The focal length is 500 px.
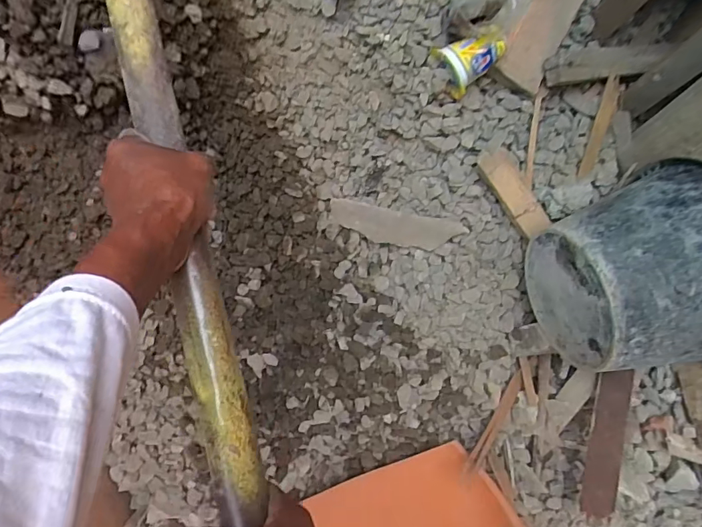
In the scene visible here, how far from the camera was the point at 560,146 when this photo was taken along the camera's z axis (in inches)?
29.83

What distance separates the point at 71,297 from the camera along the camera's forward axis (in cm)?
26.3

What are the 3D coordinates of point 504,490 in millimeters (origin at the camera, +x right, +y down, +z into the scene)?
(240, 355, 775)

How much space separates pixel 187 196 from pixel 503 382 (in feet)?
1.929

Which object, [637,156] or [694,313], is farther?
[637,156]

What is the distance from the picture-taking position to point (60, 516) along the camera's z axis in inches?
7.51

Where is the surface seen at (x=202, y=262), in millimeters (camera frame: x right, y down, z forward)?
(-117, -1, 393)

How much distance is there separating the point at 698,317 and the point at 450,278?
1.075 ft

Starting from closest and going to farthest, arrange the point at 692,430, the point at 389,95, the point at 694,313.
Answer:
the point at 694,313
the point at 389,95
the point at 692,430

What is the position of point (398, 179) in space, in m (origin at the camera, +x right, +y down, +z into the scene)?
(0.074, -0.131, 0.775)

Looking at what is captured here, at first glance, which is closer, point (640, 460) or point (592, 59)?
point (592, 59)

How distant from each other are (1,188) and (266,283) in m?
0.407

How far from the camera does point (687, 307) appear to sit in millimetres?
547

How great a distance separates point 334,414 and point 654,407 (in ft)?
1.777

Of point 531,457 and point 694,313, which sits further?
point 531,457

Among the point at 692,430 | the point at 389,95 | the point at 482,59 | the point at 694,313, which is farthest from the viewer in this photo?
the point at 692,430

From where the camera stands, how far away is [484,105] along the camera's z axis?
73.2 centimetres

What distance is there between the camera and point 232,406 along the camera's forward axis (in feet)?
1.252

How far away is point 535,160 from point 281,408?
580 mm

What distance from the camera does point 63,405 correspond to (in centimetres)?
21.8

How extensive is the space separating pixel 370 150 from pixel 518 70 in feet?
0.770

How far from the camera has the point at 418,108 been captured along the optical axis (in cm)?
70.3

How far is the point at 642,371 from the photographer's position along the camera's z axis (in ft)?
2.817
